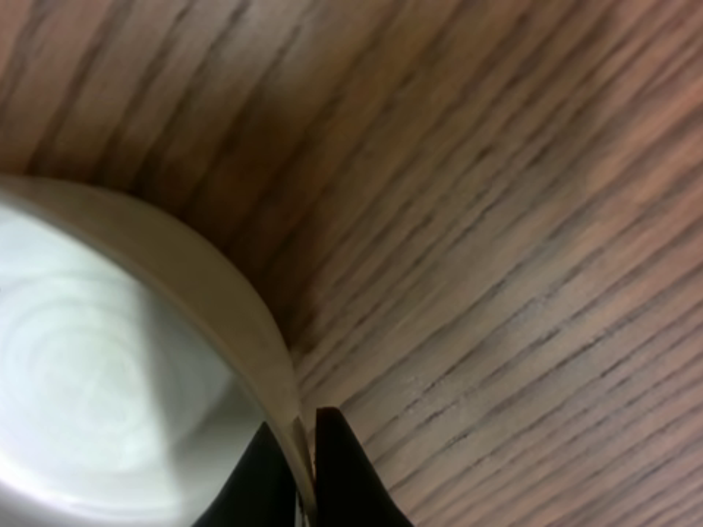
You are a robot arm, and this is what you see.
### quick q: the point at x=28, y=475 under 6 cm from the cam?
nope

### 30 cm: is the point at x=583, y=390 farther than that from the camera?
nope

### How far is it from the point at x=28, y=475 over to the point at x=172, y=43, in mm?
about 119 mm

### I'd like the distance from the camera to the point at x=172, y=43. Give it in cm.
about 8.5 cm

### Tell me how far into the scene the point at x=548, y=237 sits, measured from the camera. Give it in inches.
about 4.0 in

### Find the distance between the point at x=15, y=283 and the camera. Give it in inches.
about 3.9 in

